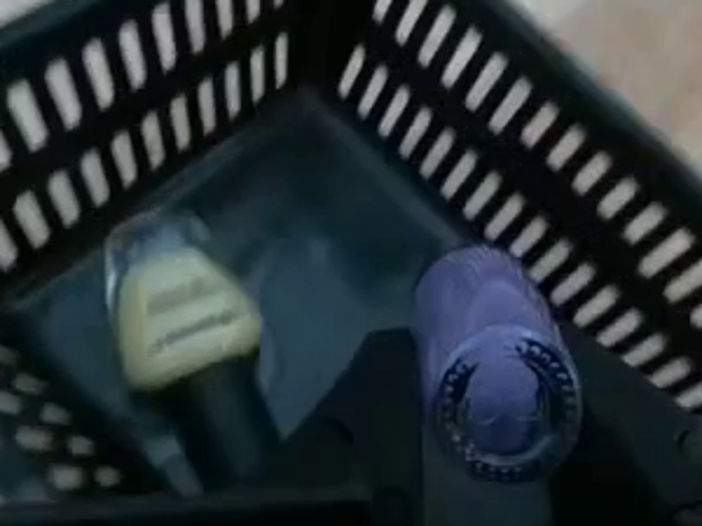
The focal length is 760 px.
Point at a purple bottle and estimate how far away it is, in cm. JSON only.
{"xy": [499, 384], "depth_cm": 8.2}
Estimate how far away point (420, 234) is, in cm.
17.1
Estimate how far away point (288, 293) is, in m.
0.159
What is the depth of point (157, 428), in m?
0.146
